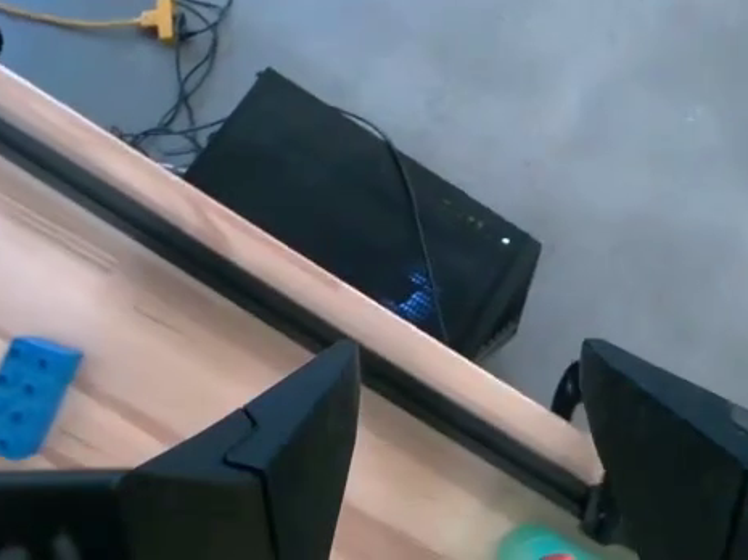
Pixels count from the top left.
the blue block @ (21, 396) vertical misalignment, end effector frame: Down by 12 cm.
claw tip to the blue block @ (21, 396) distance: 31 cm.
